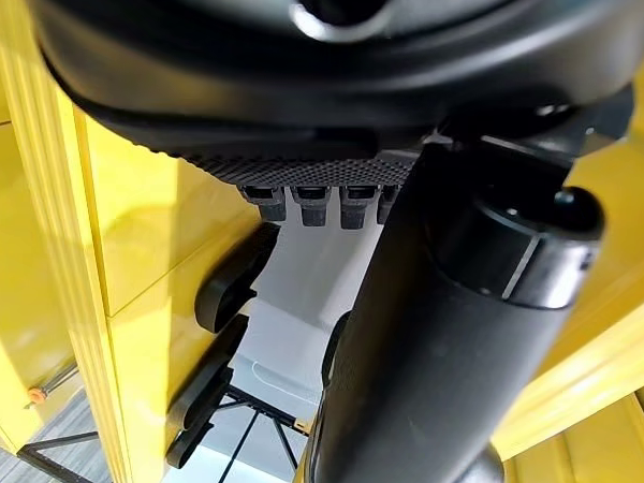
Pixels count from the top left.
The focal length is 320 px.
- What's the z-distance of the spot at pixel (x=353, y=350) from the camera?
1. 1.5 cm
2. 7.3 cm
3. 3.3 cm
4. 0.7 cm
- 2.
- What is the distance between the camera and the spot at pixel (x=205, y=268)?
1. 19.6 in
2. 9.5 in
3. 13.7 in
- 1.
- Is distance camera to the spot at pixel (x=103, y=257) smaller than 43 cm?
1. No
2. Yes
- 2.
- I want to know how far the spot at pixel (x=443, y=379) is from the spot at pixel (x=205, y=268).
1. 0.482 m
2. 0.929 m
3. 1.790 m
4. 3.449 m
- 1.
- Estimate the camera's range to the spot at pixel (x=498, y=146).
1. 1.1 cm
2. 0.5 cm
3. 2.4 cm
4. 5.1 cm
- 4.
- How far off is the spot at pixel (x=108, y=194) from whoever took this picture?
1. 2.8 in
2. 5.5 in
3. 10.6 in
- 3.
